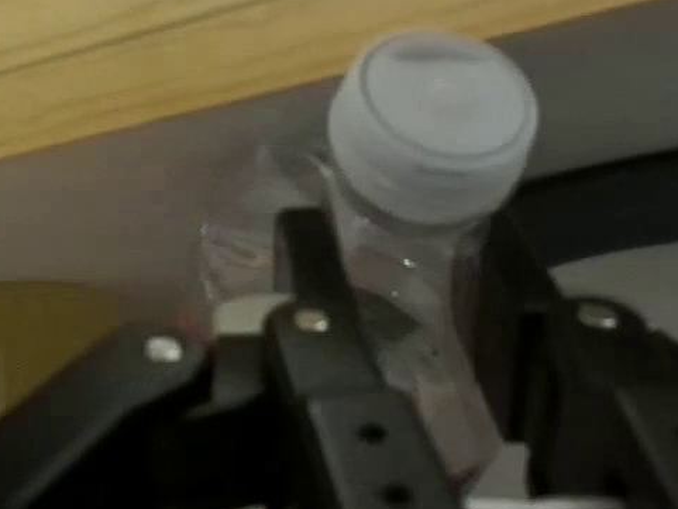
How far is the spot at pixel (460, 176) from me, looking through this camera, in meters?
0.150 meters
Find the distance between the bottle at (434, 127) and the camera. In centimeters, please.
15.0 centimeters
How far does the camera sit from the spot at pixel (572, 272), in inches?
9.8 inches
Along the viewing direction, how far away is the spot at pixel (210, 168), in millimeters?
204 millimeters
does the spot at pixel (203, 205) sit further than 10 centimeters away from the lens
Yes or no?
yes
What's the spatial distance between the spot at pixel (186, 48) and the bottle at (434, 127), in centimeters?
4.9 centimeters
